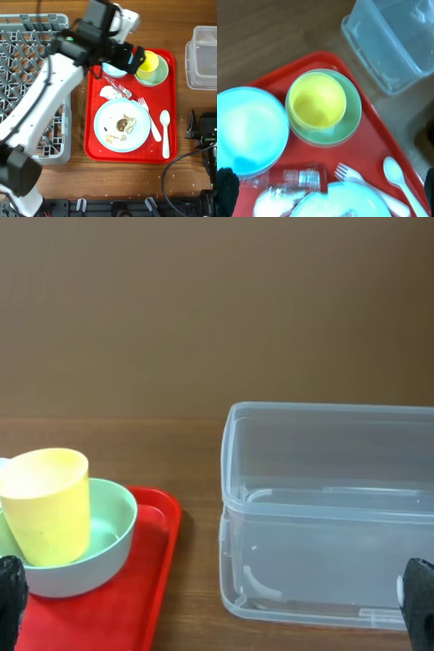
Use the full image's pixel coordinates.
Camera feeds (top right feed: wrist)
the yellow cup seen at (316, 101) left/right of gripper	Left.
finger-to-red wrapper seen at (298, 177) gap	0.204 m.
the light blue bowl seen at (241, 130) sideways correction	0.131 m to the left.
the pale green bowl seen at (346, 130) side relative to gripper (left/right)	Right.
